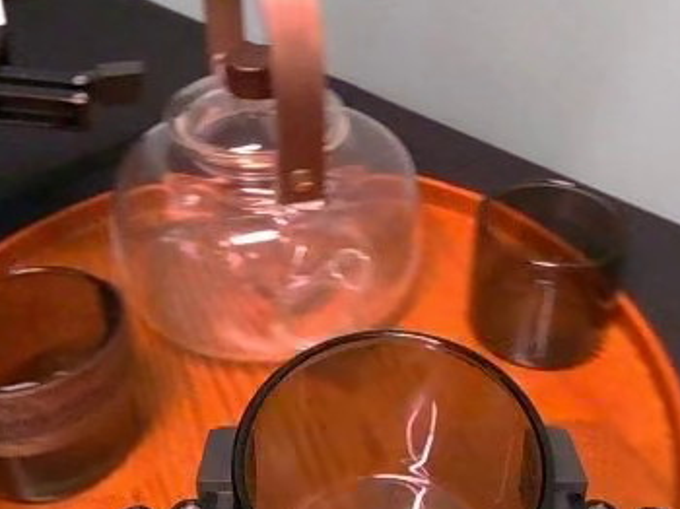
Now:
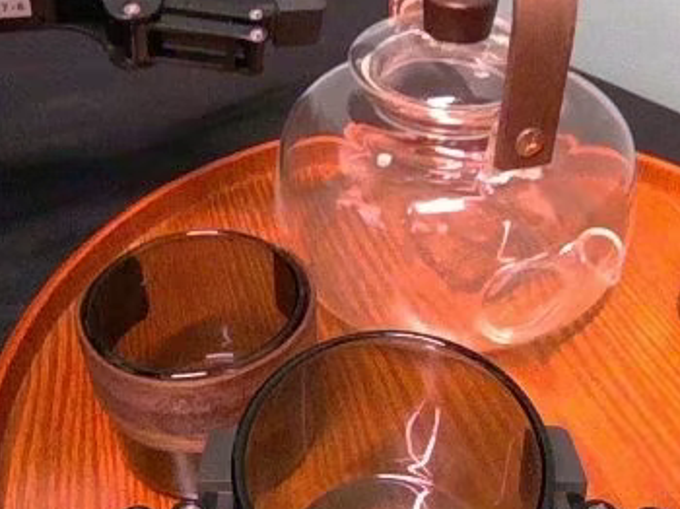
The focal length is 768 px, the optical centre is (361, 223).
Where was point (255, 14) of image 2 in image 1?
[79, 79]
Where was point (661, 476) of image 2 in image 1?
hidden
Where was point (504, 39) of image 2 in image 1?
hidden
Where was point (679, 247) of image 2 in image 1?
[473, 263]
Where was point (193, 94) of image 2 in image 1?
[53, 145]
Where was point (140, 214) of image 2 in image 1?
out of view
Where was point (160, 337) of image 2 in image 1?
[3, 364]
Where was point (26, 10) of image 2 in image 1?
out of view
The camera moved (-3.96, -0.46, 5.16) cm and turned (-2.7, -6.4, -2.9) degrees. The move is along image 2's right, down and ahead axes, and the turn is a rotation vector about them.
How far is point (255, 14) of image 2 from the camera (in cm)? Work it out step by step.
Same point in image 1: (79, 79)
Lens distortion: small
Without the rotation = (79, 79) rotated by (2.7, 6.4, 2.9) degrees = (179, 35)
Disparity in x = 179 - 255 = -76 px
Pixels from centre = 179 - 361 = -182 px
Depth = (focal length * move right - pixels from centre * move ahead) / disparity = (768 * (-3.96) - (-182) * 5.16) / (-76) = (-3041.28 - (-939.12)) / (-76) = -2102.16 / (-76) = 27.7 cm
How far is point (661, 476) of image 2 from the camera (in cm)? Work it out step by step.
Same point in image 1: hidden, so can't triangulate
Depth by eye: about 24.7 cm
